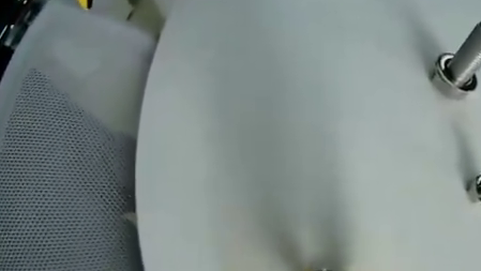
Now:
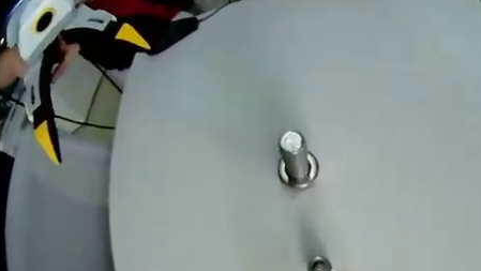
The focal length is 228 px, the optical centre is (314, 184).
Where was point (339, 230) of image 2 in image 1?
out of view
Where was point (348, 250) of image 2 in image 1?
out of view
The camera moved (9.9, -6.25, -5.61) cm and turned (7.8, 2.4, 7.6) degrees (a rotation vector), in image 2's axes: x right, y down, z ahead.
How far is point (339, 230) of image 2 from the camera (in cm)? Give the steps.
Match in image 1: out of view, so can't triangulate
Depth: about 19.8 cm
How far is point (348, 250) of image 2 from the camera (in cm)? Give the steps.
Match in image 1: out of view, so can't triangulate
Depth: about 19.3 cm
